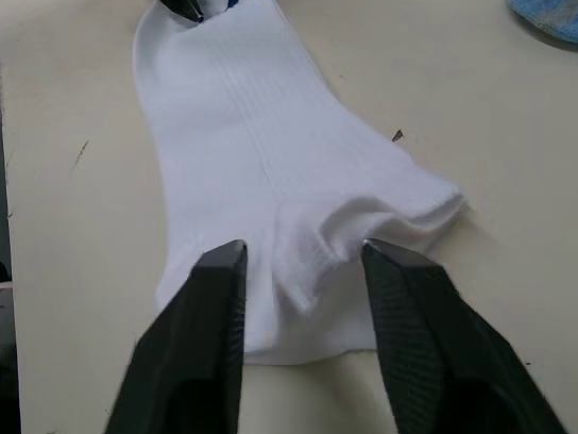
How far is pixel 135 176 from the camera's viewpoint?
185mm

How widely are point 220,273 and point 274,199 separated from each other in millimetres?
73

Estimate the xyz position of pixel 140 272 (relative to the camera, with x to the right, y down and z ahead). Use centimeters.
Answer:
(-5.6, 2.1, 15.4)

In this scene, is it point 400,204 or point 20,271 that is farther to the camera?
point 20,271

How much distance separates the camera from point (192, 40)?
210 millimetres

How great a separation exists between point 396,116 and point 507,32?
0.210ft

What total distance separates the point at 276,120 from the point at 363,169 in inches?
1.99

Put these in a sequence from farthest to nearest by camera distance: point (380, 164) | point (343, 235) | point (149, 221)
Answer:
1. point (149, 221)
2. point (380, 164)
3. point (343, 235)

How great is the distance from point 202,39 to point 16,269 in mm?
139

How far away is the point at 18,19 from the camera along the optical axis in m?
0.33

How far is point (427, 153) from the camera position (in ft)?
0.50

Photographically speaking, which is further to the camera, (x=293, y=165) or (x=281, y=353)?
(x=293, y=165)

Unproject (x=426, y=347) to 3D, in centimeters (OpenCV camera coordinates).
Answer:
(2.1, 2.0, 6.6)

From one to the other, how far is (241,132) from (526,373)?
13.8cm

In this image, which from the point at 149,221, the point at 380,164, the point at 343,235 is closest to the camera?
the point at 343,235

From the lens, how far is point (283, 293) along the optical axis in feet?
0.35

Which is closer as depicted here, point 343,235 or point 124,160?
point 343,235

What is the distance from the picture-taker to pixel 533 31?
17.4 centimetres

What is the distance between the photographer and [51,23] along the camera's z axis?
306 mm

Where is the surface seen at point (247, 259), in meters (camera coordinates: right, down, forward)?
(-0.009, 0.009, 0.091)

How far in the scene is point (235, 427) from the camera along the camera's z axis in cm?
7.2

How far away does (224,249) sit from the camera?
0.288ft

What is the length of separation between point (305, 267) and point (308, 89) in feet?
0.34
